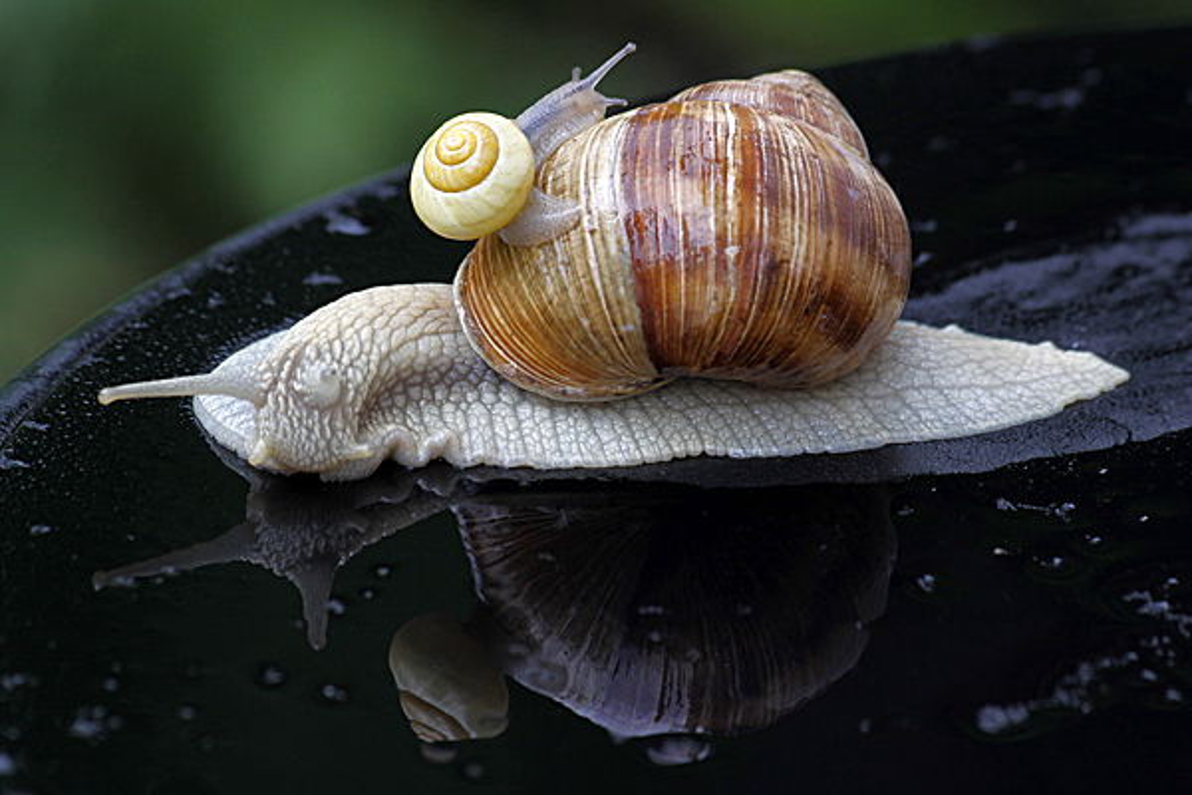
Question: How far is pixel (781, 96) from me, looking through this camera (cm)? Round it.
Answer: 19

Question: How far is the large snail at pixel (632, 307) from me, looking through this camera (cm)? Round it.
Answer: 18

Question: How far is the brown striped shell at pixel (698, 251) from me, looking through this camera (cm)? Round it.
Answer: 18

